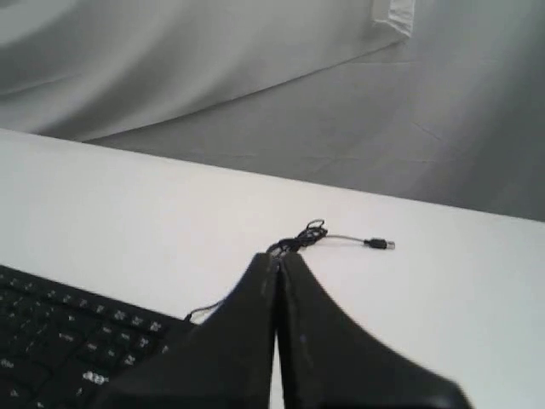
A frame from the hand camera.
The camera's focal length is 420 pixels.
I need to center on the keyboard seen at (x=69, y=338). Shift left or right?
My answer: left.

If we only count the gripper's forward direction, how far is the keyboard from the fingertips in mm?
I'd say 206 mm.

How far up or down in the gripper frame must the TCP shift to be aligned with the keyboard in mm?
Moving 183 mm down aligns it.

